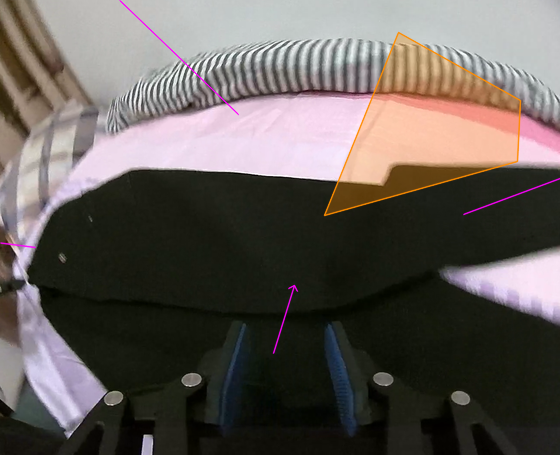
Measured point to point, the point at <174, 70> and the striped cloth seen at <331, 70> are 12.5 inches apart.
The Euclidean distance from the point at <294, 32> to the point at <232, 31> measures 5.9 inches.
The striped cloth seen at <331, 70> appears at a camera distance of 13.2 inches.
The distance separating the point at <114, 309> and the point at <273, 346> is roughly 6.7 inches.
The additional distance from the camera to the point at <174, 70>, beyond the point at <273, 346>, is 11.1 inches.
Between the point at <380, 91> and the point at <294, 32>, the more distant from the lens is the point at <294, 32>.
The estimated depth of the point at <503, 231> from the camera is 6.5 inches.
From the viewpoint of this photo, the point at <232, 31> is 18.9 inches away.
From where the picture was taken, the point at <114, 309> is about 8.6 inches away.
